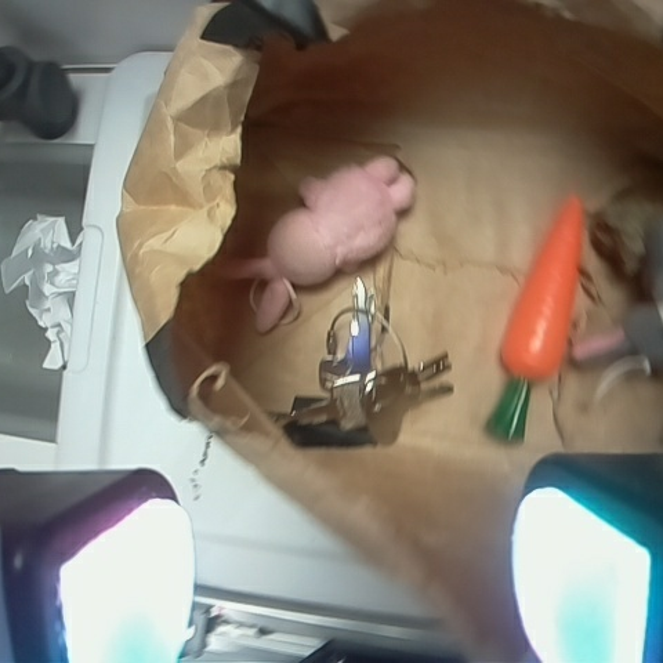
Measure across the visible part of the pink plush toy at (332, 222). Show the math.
True span ≈ 9.4 cm
Edge pixels: (253, 278), (403, 172)
Apparent span = sqrt((403 - 253)^2 + (278 - 172)^2) = 184 px
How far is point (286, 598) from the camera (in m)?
0.242
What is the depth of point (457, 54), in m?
0.215
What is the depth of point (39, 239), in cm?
28.5
